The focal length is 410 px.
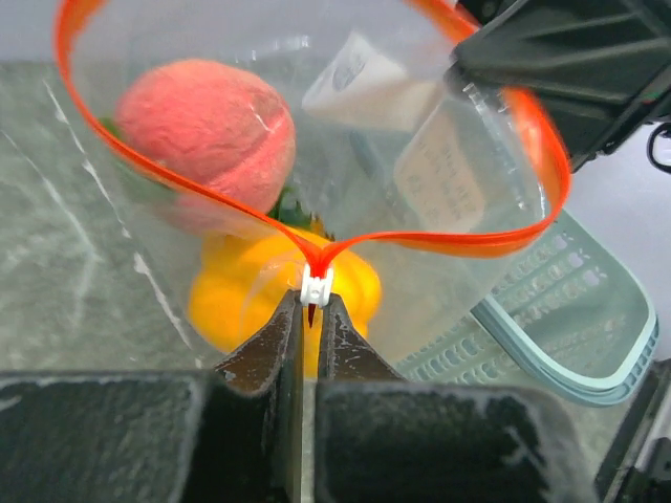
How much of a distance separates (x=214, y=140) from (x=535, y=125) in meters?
0.115

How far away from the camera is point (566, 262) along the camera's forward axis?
40.5 cm

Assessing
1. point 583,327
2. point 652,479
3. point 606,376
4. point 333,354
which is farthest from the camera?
point 652,479

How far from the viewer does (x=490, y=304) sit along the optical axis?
0.275 metres

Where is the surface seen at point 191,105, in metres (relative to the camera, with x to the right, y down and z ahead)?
(-0.053, -0.055, 0.152)

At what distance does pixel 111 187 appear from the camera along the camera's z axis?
15.61 inches

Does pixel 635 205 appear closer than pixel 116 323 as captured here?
No

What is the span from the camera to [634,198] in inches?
24.63

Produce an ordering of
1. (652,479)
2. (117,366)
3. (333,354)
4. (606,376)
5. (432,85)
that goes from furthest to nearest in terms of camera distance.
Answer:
1. (652,479)
2. (117,366)
3. (606,376)
4. (432,85)
5. (333,354)

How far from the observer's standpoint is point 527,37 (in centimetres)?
15.7

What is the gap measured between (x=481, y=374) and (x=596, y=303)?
163 millimetres

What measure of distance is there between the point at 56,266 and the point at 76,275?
1.7 centimetres

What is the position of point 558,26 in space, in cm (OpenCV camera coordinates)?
(8.9, -9.0, 16.1)

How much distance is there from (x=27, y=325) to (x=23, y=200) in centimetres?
12.0

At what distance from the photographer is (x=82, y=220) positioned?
36.5cm

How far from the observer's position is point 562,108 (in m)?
0.165

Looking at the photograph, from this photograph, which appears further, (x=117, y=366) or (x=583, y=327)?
(x=583, y=327)

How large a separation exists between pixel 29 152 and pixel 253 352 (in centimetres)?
41.3

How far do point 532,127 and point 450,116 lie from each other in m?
0.030

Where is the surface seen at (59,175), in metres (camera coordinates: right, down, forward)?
(-0.258, -0.074, 0.380)

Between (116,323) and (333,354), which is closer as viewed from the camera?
(333,354)

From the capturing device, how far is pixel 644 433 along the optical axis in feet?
1.702

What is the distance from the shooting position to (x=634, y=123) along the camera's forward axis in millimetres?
176
